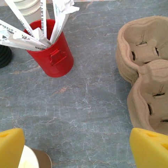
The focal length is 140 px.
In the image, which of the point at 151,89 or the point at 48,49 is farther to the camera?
the point at 48,49

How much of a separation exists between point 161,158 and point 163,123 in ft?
0.625

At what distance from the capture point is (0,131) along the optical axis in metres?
0.333

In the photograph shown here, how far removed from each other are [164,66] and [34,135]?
0.983ft

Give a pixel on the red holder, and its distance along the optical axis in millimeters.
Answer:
[54, 52], 281 millimeters

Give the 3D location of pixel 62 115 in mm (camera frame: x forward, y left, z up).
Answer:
(324, 52, -74)

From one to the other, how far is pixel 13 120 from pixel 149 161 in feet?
1.135

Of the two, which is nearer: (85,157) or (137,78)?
(137,78)

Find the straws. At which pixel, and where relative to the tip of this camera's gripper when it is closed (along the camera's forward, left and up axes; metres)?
(15, 36), offset (0.086, 0.089, 0.099)

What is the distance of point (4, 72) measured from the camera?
411 mm

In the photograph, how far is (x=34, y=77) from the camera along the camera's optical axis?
0.383m

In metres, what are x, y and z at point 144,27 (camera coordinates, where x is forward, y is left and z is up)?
(0.258, -0.112, 0.106)

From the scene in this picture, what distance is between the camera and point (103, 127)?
0.298 meters

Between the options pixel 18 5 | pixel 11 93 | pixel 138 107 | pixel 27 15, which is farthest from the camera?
pixel 11 93

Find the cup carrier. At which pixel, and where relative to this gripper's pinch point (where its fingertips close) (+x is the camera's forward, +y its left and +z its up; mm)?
(153, 66), offset (131, -117, 62)

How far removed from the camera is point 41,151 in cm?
27.3

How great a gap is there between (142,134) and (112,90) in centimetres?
25.1

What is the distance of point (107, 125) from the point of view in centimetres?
29.9

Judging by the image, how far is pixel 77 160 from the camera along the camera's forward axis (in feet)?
0.918

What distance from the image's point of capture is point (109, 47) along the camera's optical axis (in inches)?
15.07
